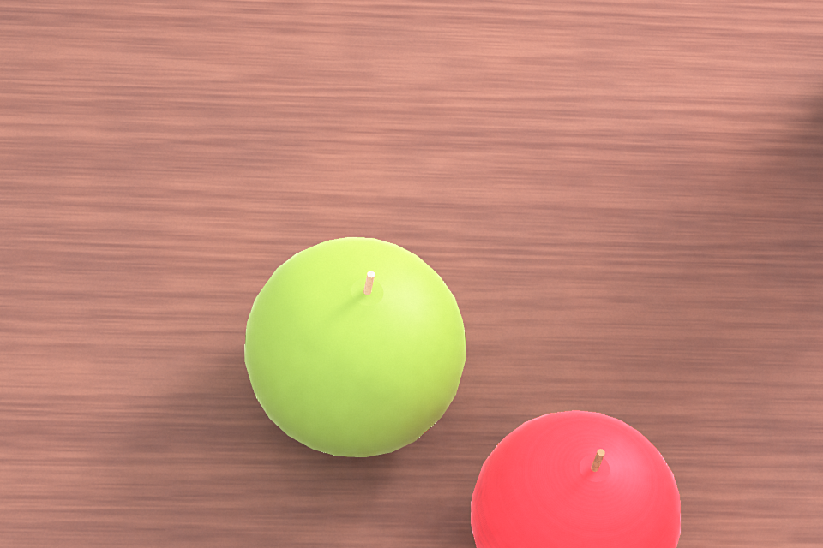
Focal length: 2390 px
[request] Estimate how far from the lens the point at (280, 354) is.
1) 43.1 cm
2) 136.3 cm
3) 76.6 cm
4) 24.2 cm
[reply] 3
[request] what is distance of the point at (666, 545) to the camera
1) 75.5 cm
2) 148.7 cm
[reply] 1
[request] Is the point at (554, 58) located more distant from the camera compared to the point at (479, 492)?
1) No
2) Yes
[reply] 2
